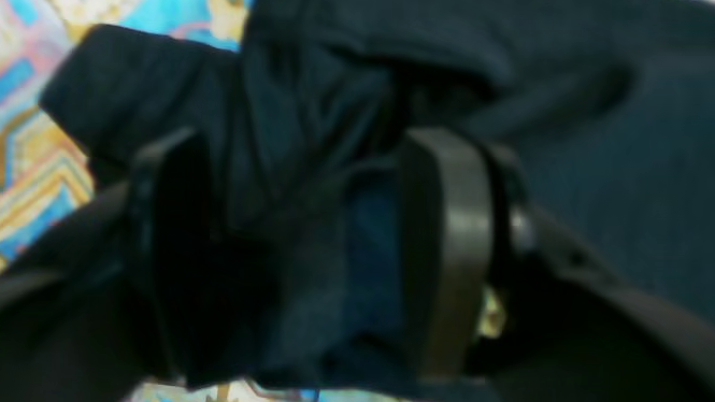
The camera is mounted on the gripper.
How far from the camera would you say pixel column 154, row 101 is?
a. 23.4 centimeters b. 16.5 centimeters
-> b.
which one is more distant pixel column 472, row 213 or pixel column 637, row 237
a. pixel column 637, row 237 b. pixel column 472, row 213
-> a.
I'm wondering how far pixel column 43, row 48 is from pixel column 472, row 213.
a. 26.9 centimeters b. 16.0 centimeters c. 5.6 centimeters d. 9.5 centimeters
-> b.
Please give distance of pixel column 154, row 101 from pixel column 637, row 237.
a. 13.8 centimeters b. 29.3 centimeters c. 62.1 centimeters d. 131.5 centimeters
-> a.
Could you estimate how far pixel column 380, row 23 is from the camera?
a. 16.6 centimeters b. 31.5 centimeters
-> a.
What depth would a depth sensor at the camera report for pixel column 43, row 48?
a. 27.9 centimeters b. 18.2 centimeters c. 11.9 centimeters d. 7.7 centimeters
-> b.
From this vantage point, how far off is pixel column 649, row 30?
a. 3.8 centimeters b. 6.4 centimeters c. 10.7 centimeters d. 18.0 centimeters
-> d.
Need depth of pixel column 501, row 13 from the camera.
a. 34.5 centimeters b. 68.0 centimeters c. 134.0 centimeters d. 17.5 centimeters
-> d.
